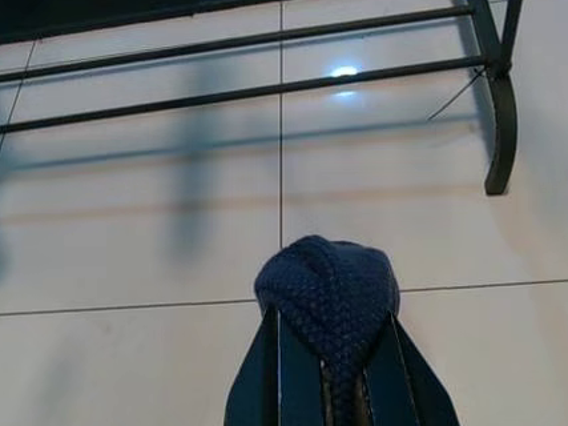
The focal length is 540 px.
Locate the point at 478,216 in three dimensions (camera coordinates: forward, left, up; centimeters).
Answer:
(80.5, -29.2, -0.5)

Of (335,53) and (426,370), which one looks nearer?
(426,370)

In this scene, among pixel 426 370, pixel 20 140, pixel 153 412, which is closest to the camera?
pixel 426 370

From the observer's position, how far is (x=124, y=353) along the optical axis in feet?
2.611

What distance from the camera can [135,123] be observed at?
1008 millimetres

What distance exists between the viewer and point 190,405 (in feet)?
2.443

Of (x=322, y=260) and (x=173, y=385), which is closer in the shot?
(x=322, y=260)

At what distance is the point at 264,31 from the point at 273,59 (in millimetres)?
83

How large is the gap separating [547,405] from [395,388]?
703mm

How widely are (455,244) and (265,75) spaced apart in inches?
18.69

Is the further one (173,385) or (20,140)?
(20,140)

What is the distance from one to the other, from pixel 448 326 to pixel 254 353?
2.313ft

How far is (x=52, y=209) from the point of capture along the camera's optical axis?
3.090 feet

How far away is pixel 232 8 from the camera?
1.118 metres

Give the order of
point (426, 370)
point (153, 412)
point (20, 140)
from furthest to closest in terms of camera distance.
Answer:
point (20, 140) > point (153, 412) > point (426, 370)

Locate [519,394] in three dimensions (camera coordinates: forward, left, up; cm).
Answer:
(68.1, -29.9, -23.0)

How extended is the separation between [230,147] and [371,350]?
87.9 cm

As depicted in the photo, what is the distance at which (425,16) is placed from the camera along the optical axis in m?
0.853

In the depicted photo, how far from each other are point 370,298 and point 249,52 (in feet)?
3.337

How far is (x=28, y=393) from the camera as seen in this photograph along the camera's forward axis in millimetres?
791

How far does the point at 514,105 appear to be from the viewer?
727 millimetres

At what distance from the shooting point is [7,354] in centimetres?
82.7

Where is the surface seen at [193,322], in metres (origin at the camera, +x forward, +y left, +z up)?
(0.801, 0.135, -0.164)
